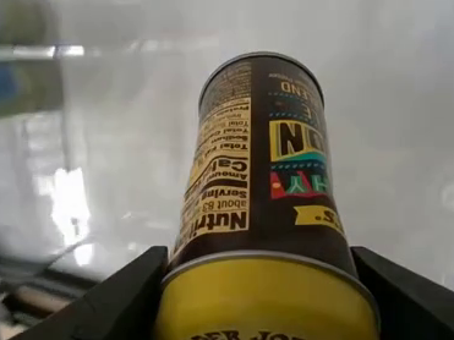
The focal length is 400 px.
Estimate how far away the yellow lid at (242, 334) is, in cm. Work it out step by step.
Physical span ~ 4.1 cm
Edges: (156, 334), (377, 334)
Apparent span = 377 - 156 = 221 px
Depth = focal length * physical span / apparent span = 400 * 4.1 / 221 = 7.4 cm
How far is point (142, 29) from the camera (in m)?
0.264
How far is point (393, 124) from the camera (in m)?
0.208
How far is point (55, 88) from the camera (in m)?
0.314
